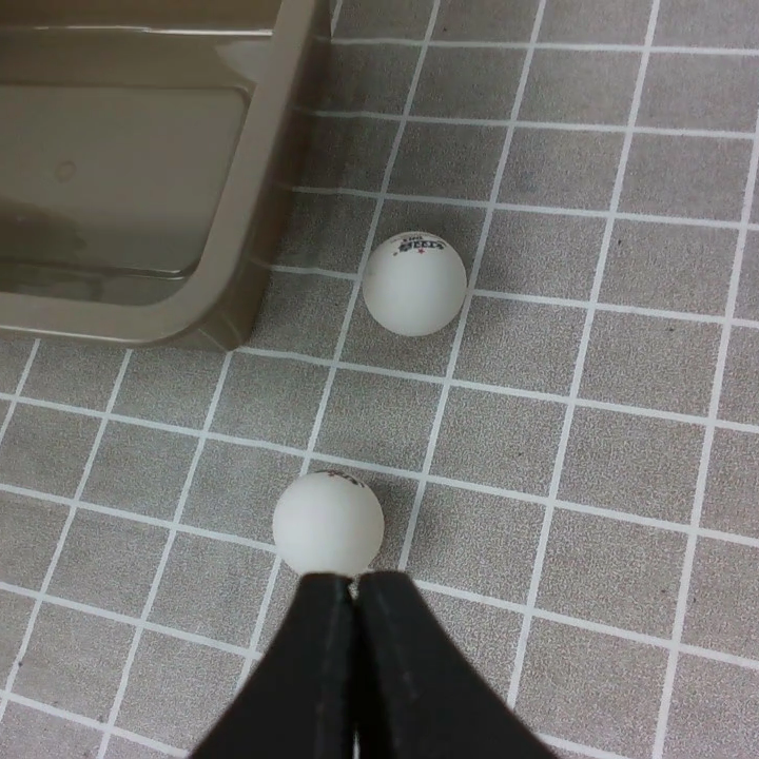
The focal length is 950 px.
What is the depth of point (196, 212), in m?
0.45
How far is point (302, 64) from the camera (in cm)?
34.3
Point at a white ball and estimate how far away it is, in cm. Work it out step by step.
Pixel: (327, 514)
Edge pixels: (273, 523), (383, 523)
Apparent size = 383 - 273 = 110 px
Actual size ≈ 3.9 cm
Depth = focal length × actual size / apparent size = 950 × 3.9 / 110 = 33.7 cm
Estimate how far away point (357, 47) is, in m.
0.45
